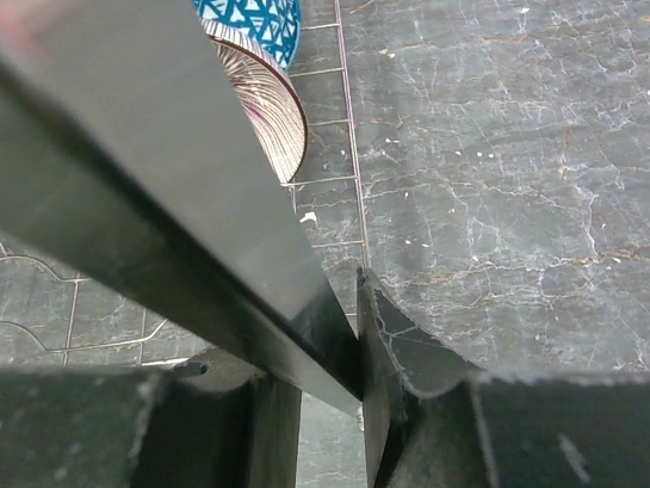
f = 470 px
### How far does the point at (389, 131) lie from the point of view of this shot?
31.5 cm

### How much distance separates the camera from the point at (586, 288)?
25.9 cm

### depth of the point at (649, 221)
26.7 cm

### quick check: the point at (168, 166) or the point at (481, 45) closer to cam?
the point at (168, 166)

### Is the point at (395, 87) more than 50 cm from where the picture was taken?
no

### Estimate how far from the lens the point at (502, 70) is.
32.0 cm

